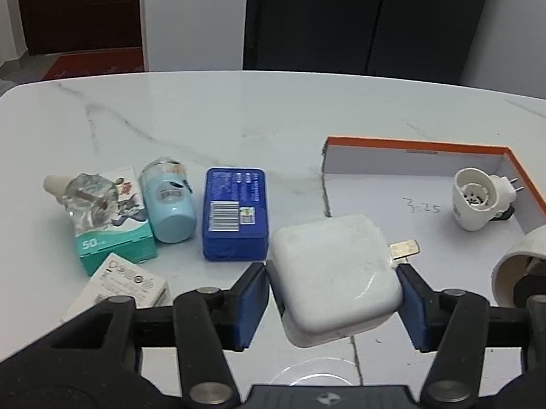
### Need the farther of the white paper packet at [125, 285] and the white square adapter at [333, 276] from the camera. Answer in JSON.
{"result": "white paper packet"}

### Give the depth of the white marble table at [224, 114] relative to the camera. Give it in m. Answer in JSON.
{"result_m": 0.508}

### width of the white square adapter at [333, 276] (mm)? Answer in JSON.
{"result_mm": 43}

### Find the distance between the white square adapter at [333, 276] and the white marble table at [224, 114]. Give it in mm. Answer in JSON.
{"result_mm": 422}

